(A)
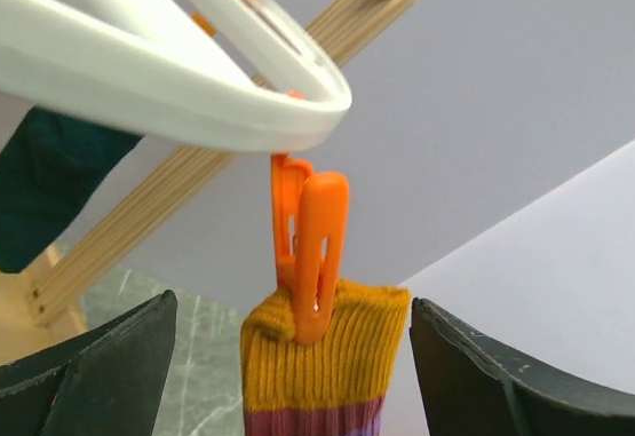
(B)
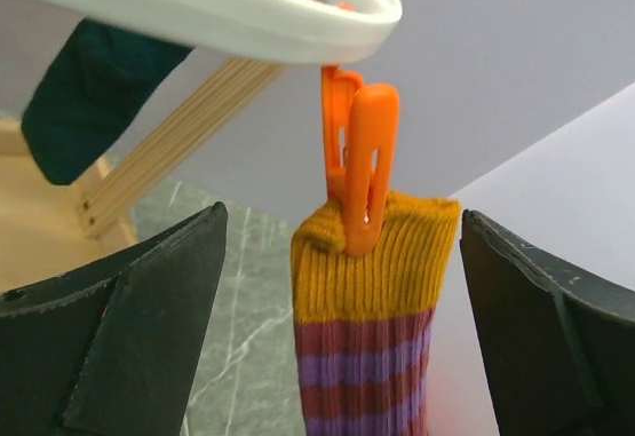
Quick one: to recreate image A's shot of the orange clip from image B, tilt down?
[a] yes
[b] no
b
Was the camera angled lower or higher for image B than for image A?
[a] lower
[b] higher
a
